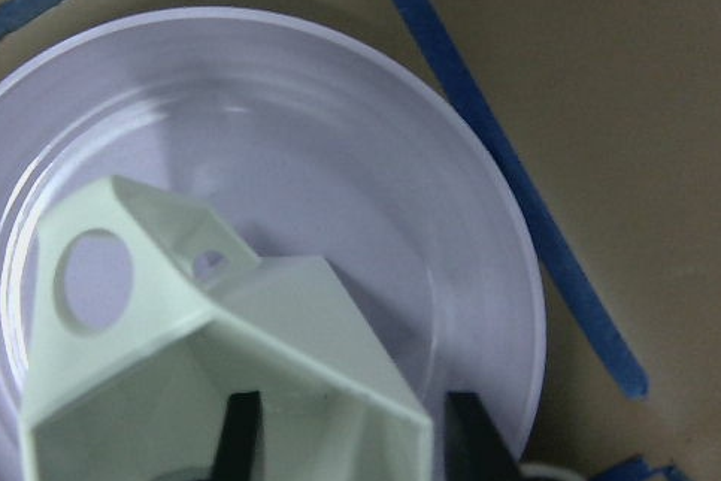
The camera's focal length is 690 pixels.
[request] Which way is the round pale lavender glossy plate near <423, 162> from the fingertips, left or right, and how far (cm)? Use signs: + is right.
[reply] 2.3
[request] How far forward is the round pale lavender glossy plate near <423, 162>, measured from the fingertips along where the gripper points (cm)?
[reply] 5.8
